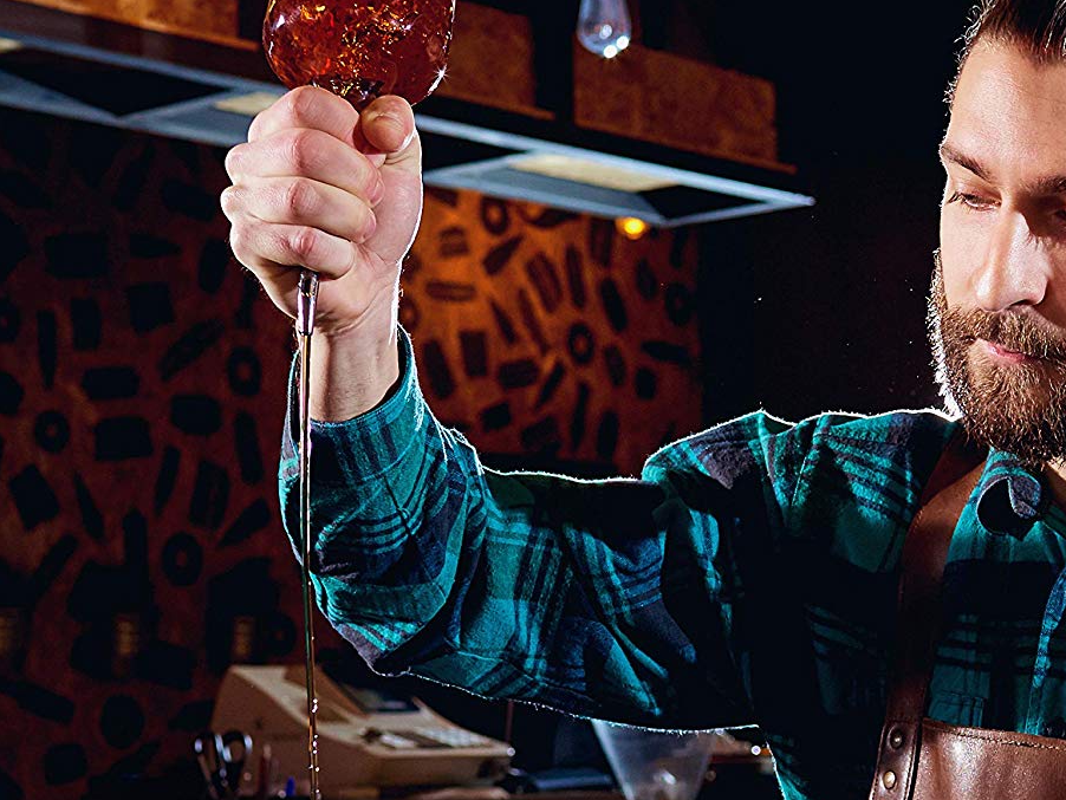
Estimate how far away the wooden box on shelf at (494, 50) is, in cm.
414.1
